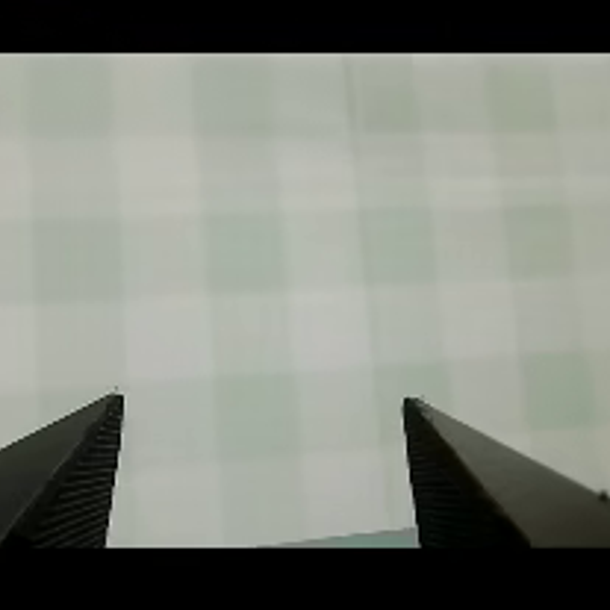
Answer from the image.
The actual distance between the spot at pixel 307,86 and the spot at pixel 590,355 is close to 20cm.
The actual distance between the spot at pixel 36,110 and the spot at pixel 213,328 is close to 13cm.
The actual distance between the spot at pixel 363,337 and the spot at pixel 216,166 is close to 11cm.
Between the spot at pixel 605,287 and the spot at pixel 213,328, the object deeper in the scene is the spot at pixel 605,287.
By my estimate, the spot at pixel 216,166 is 34cm from the camera.
From the viewpoint of this photo, the spot at pixel 590,355 is 37cm away.
The spot at pixel 36,110 lies at roughly 32cm from the camera.
